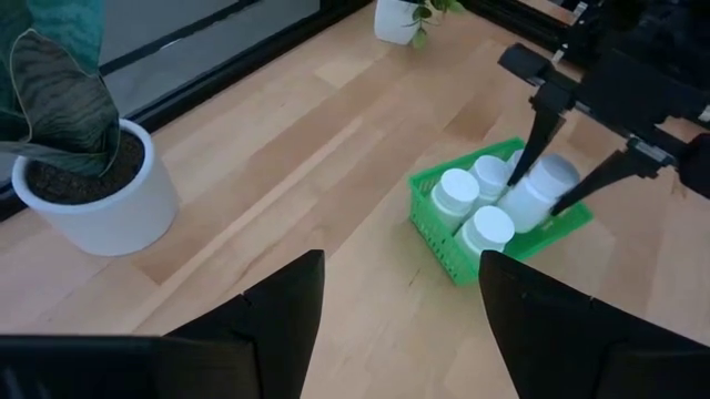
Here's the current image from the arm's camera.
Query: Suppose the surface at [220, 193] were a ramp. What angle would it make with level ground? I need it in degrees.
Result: 0 deg
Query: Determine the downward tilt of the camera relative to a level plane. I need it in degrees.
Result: 54 deg
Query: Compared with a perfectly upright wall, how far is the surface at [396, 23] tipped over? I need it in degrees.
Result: 12 deg
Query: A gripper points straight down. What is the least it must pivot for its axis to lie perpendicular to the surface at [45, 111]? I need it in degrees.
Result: 57 deg
